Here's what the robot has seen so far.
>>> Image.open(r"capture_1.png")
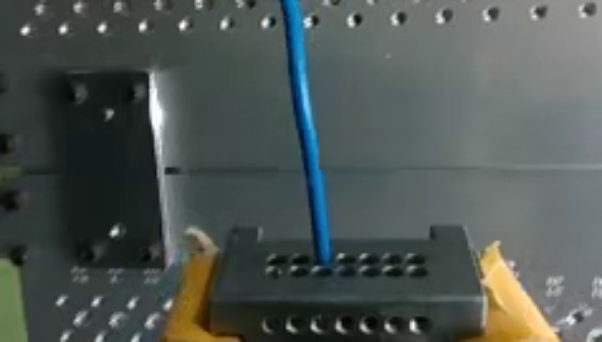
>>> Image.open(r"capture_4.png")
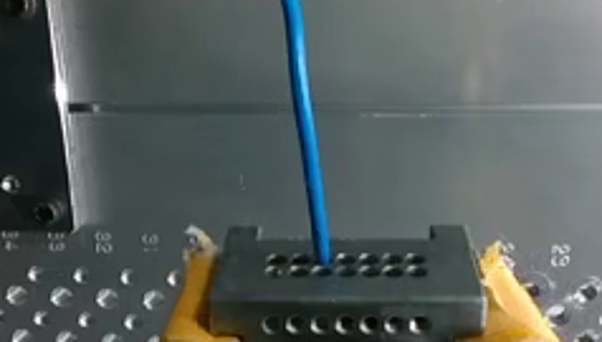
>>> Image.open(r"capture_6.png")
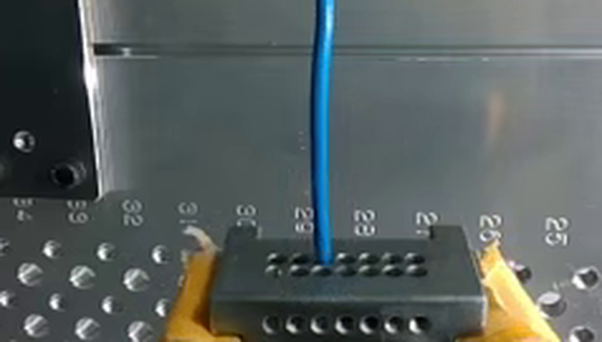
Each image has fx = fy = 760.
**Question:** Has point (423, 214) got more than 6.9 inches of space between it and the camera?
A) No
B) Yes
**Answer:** B

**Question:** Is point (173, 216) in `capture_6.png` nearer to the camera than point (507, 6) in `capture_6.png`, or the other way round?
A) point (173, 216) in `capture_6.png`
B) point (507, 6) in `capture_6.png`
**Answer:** B

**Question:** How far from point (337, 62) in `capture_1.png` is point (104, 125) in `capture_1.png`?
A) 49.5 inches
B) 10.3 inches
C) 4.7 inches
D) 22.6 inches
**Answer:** C

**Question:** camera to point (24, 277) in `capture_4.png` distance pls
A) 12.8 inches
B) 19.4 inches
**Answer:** A

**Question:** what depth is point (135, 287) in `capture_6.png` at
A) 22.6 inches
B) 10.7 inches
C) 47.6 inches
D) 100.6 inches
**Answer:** B

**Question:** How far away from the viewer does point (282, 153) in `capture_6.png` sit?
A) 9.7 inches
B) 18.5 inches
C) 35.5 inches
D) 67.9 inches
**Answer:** A

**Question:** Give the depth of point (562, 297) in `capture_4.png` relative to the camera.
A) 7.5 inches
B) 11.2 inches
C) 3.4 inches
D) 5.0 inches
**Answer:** B

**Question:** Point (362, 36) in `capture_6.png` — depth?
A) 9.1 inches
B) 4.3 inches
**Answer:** A

